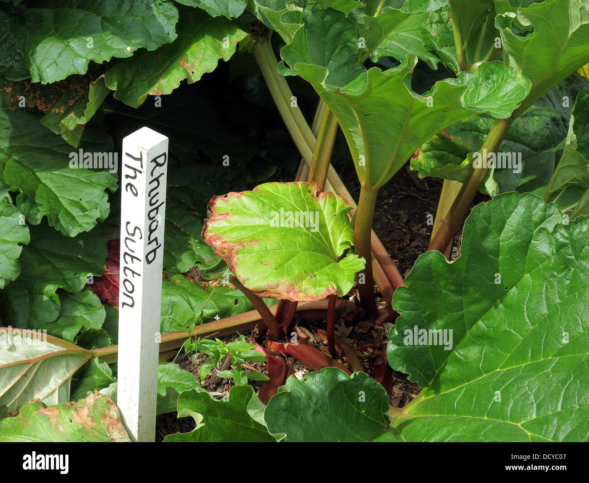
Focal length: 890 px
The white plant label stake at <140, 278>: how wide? 0.040m
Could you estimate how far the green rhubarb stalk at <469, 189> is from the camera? 1.219m
